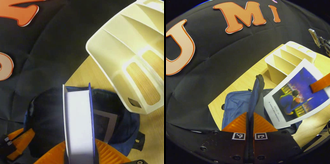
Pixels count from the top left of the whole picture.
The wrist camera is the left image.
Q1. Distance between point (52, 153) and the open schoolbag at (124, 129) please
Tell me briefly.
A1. That's roughly 23.2 centimeters.

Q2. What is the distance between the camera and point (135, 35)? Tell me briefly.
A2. Close to 26.7 centimeters.

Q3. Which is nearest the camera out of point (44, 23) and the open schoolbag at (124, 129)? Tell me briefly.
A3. I'd say the open schoolbag at (124, 129).

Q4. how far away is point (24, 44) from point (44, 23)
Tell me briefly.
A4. The distance is about 12.9 centimeters.

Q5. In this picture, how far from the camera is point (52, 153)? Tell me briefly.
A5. It's roughly 8.8 centimeters from the lens.

